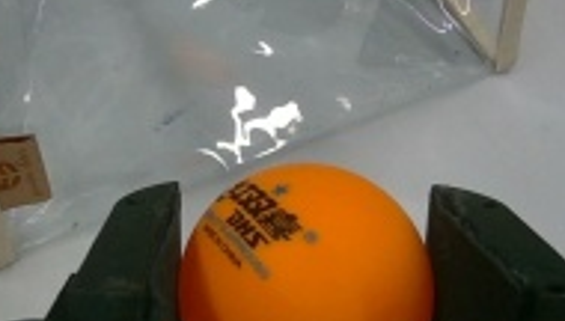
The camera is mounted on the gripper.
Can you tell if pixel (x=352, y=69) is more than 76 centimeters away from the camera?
No

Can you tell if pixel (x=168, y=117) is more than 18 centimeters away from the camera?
Yes

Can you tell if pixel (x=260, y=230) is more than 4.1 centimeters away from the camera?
Yes

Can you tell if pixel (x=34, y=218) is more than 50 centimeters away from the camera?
No

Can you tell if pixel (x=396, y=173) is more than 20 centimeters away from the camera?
Yes

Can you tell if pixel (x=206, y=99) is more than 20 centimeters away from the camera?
Yes

